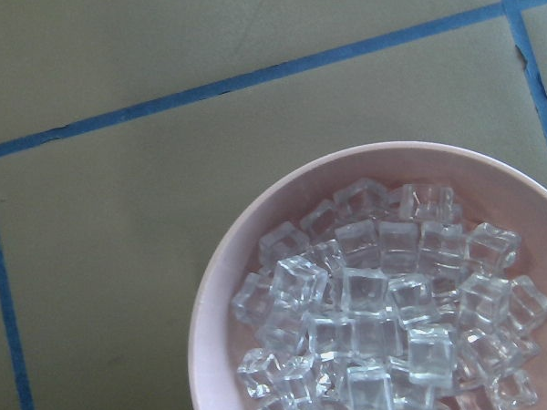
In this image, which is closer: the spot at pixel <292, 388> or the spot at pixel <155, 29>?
The spot at pixel <292, 388>.

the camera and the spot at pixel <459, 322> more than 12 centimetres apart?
Yes.

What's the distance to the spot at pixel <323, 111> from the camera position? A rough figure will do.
Approximately 30 centimetres.

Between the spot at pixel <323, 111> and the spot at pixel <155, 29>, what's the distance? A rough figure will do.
Approximately 14 centimetres.

